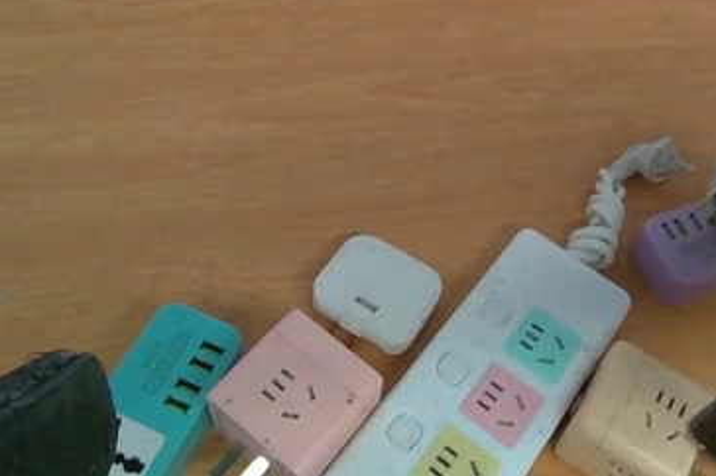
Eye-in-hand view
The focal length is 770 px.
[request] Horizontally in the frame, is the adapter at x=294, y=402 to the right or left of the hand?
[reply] Left
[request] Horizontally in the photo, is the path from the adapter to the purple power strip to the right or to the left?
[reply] Right
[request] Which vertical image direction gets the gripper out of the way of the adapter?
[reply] Up
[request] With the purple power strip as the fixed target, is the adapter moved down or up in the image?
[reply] Up
